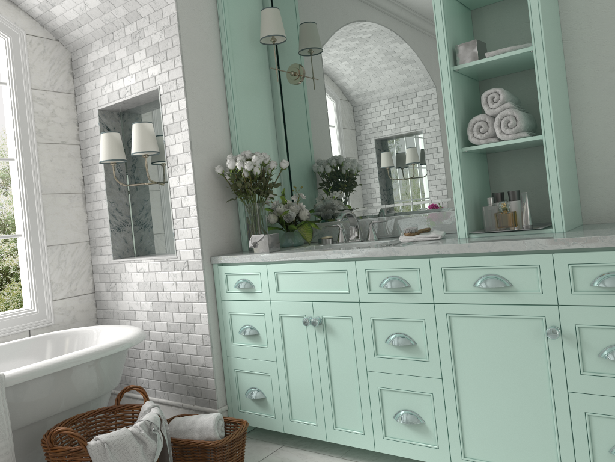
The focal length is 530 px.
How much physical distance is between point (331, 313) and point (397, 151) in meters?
1.13

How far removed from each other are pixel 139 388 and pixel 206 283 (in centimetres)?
79

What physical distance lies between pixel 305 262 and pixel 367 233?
2.21 feet

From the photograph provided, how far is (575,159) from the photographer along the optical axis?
108 inches

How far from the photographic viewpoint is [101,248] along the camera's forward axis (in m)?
3.91

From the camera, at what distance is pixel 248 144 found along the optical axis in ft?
11.9

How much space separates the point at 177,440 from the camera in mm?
2748

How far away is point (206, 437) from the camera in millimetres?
2714

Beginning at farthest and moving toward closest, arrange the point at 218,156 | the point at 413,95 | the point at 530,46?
the point at 218,156 → the point at 413,95 → the point at 530,46

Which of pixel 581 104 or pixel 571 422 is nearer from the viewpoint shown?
pixel 571 422

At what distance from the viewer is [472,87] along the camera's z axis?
2919 mm

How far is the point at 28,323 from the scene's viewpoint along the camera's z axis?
11.8ft

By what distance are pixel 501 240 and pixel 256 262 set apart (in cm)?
144

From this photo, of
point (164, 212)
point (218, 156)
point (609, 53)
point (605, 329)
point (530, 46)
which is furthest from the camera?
point (164, 212)

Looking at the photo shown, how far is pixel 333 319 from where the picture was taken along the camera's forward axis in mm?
2823

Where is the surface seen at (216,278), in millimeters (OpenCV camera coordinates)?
(-569, 435, 3328)

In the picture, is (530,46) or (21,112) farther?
(21,112)

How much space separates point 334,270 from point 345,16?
5.71 feet

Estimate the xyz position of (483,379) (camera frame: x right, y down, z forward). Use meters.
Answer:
(0.78, 0.76, 2.36)

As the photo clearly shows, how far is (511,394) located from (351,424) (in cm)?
88

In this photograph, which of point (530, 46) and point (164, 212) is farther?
point (164, 212)

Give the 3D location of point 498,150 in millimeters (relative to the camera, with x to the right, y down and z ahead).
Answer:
(1017, -310, 2828)

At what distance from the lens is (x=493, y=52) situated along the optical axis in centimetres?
257
